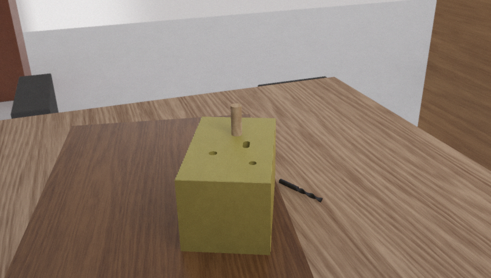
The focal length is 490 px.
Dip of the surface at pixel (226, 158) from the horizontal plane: 0 deg
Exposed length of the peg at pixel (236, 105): 1.2 in
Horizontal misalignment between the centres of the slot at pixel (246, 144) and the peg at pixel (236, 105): 1.0 in
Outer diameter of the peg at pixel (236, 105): 0.4 in
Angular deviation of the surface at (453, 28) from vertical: 0 deg
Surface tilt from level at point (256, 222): 90 deg
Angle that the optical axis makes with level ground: 26 deg
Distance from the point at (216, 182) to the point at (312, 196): 5.7 in
